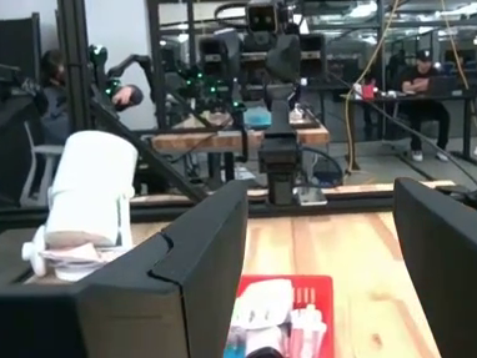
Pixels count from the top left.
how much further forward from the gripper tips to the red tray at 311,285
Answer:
22.7 cm
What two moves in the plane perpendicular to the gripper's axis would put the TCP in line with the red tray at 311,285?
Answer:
right 0.8 cm, down 22.9 cm
